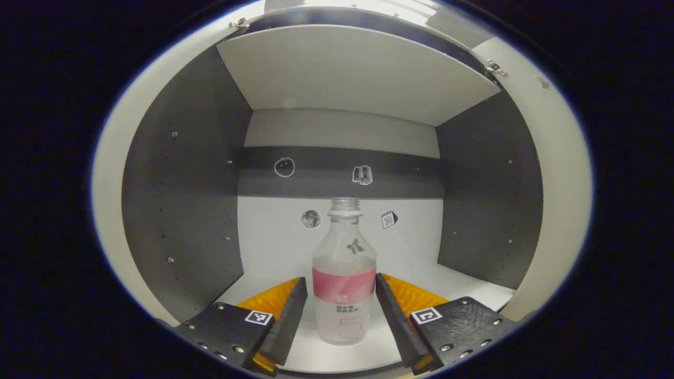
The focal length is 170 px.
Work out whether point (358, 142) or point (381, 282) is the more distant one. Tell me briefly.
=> Between point (358, 142) and point (381, 282), the greater distance from the camera belongs to point (358, 142).
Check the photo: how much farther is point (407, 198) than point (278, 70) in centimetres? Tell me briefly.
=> The additional distance from the camera to point (407, 198), beyond point (278, 70), is 16.3cm.
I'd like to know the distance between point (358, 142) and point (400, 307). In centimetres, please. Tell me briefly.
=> The distance from point (358, 142) to point (400, 307) is 36.0cm.
